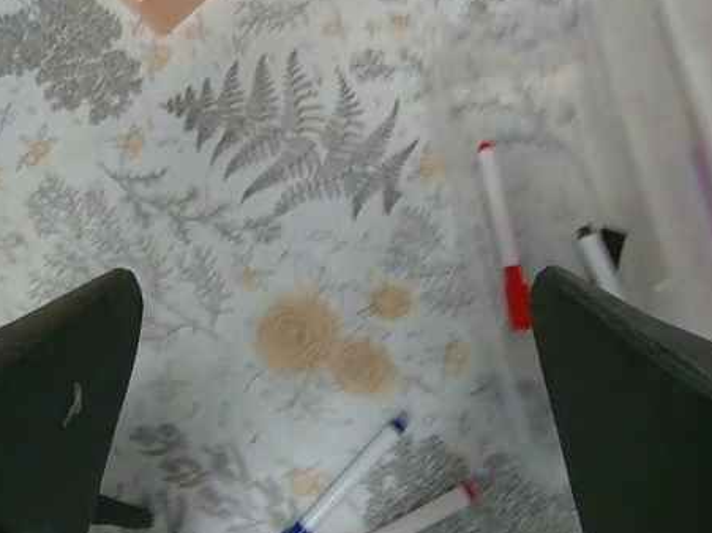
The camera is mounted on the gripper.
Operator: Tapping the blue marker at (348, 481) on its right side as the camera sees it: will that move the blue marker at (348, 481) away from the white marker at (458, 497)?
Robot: yes
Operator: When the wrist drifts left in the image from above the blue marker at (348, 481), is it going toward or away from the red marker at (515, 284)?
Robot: away from
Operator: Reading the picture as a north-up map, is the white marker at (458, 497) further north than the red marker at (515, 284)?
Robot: no
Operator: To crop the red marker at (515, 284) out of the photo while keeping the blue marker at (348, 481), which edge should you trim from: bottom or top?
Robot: top
